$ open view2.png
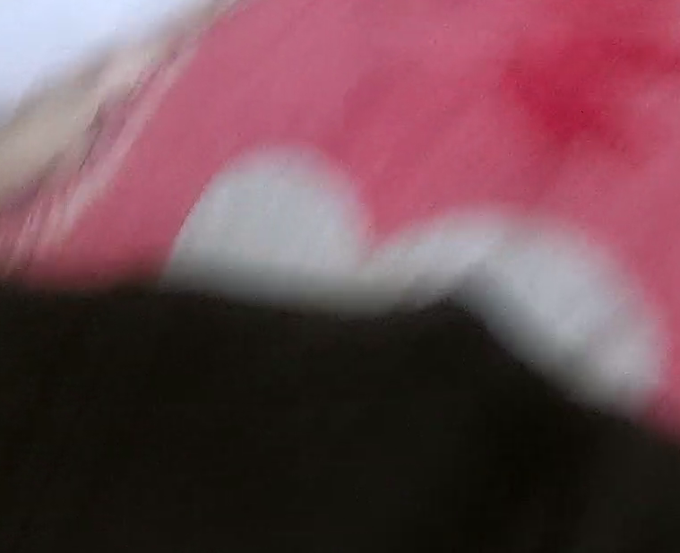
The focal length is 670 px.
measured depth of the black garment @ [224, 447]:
207mm
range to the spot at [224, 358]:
225mm
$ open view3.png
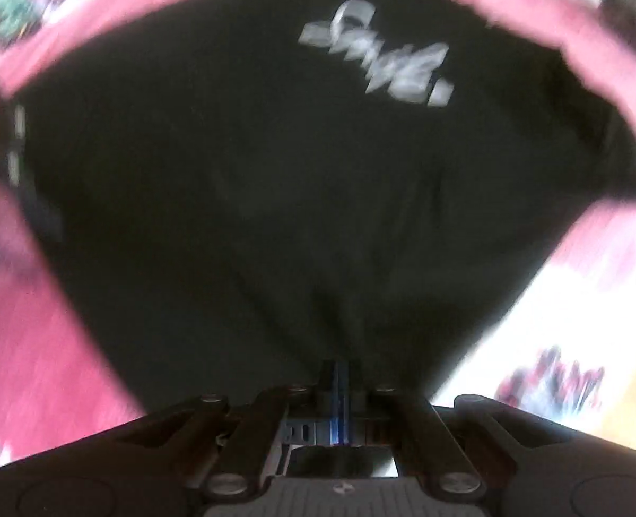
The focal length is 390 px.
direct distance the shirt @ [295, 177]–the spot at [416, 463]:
212mm
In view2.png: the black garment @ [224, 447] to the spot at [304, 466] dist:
30mm
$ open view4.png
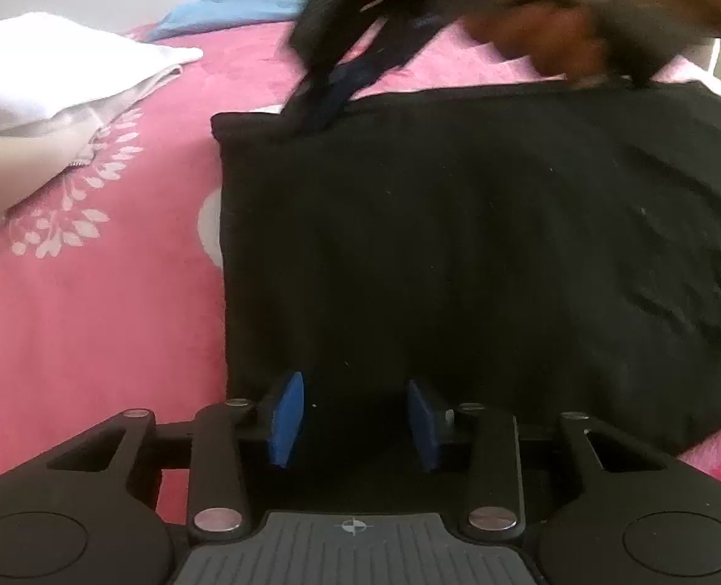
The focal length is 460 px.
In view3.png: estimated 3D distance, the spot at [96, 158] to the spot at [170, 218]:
94mm
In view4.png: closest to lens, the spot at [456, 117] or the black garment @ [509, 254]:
the black garment @ [509, 254]
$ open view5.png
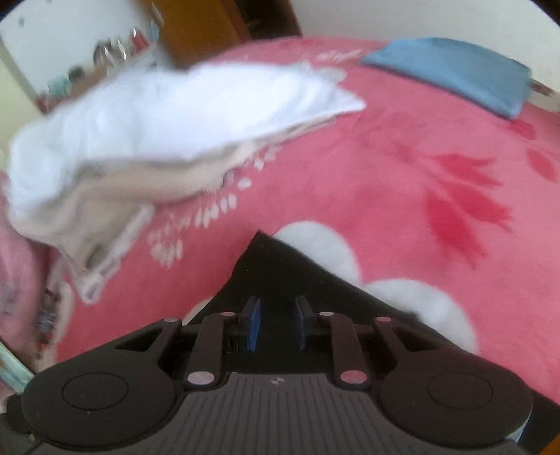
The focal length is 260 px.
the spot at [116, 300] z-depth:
246mm
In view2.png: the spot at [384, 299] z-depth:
219mm
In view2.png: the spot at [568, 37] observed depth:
255mm
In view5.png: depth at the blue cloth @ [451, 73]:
263mm
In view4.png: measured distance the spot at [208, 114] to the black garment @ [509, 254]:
264mm
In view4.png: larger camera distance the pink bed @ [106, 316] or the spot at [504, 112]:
the spot at [504, 112]
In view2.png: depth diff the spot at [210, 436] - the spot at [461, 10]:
-77mm
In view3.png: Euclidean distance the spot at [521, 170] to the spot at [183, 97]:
273mm
